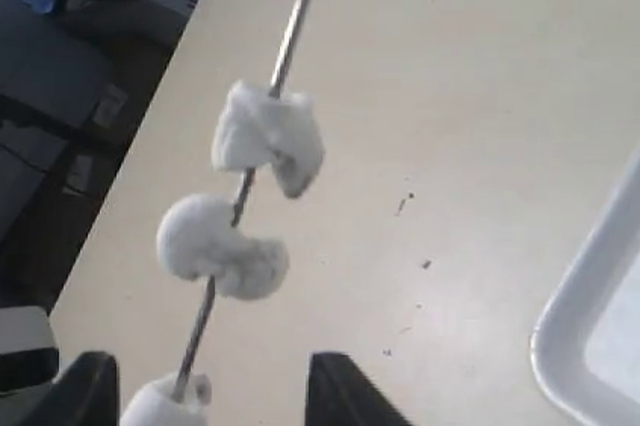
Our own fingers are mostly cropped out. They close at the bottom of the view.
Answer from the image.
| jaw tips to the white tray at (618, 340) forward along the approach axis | 157mm |
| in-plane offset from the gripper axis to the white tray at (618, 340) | Right by 160mm / down by 81mm |
